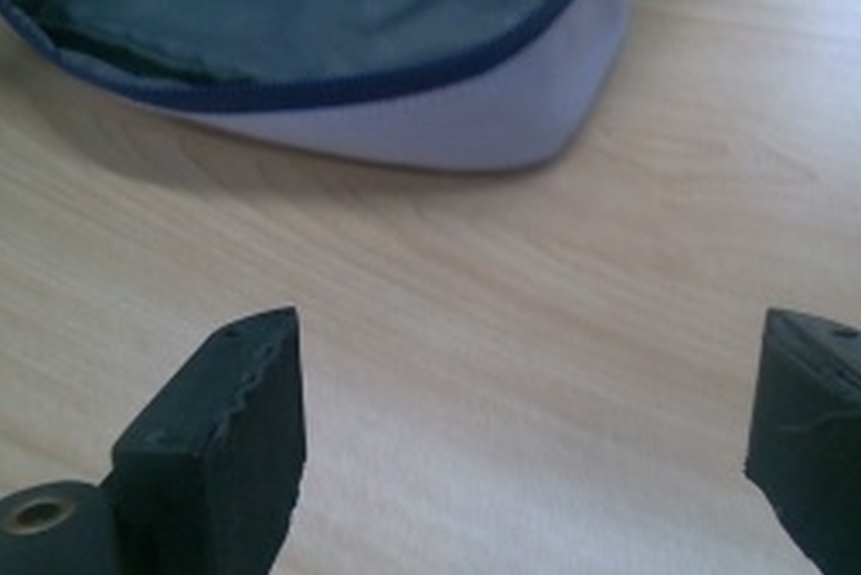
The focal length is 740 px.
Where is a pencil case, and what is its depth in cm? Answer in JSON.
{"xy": [369, 35], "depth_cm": 24.7}
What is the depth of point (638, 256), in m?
0.20
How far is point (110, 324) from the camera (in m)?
0.20
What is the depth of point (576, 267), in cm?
19.5
